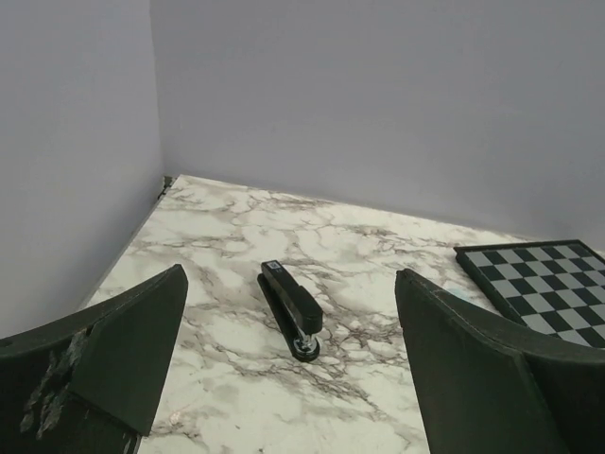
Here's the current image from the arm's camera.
Which of the two, the stapler at (291, 310) or point (540, 147), is further from the camera?
Options: point (540, 147) | the stapler at (291, 310)
-> point (540, 147)
Which one is closer up, point (168, 205) or point (115, 331)?
Options: point (115, 331) | point (168, 205)
-> point (115, 331)
distance point (143, 237) and point (540, 147)
Options: 360 millimeters | 2641 millimeters | 699 millimeters | 1359 millimeters
-> 699 millimeters
What distance separates the stapler at (291, 310) from point (483, 61)?
Options: 269 millimeters | 490 millimeters
-> 490 millimeters
